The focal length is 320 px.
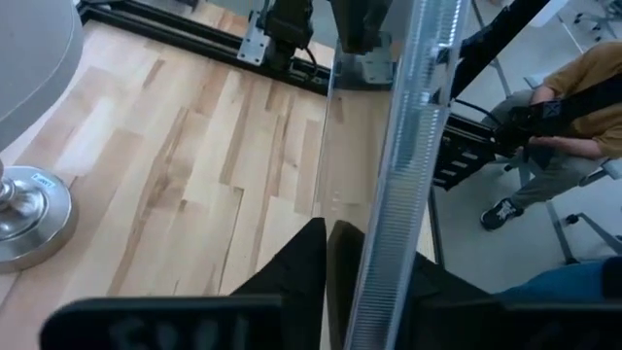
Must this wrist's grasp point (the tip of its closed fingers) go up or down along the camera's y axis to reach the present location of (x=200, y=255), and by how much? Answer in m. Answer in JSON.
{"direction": "down", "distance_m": 0.091}

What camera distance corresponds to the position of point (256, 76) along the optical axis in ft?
2.180

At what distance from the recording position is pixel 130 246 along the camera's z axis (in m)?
0.420

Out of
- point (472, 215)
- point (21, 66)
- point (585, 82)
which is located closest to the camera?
point (21, 66)

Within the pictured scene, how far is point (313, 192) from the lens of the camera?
558 mm

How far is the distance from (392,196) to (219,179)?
0.488 m

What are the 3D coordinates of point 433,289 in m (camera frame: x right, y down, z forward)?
(0.023, 0.022, 0.061)

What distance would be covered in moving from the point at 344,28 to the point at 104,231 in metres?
0.443

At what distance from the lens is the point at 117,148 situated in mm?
483

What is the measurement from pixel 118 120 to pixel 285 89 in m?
0.320

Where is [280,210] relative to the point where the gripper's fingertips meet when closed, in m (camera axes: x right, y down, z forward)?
(-0.065, 0.035, 0.415)

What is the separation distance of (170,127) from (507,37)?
61.5 cm

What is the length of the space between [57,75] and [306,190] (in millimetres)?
406

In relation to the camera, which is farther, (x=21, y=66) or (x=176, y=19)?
(x=176, y=19)

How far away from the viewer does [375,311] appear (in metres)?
0.061

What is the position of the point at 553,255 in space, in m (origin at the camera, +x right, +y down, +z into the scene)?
(1.496, 0.482, 1.941)

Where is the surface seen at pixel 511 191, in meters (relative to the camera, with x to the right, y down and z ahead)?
(1.344, 0.089, 2.120)

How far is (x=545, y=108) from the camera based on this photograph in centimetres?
67.8

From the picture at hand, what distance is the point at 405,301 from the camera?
62 mm

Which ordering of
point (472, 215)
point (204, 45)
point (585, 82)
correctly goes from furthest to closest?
point (472, 215) > point (585, 82) > point (204, 45)

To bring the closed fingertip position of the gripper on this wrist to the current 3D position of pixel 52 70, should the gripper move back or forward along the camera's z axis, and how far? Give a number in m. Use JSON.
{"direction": "forward", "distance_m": 0.081}

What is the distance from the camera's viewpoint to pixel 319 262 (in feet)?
0.245

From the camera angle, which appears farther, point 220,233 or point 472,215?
point 472,215

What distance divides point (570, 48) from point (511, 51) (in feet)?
3.807

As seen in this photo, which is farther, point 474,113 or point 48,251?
point 474,113

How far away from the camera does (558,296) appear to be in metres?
0.795

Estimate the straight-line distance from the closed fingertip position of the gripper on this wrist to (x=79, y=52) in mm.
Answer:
226
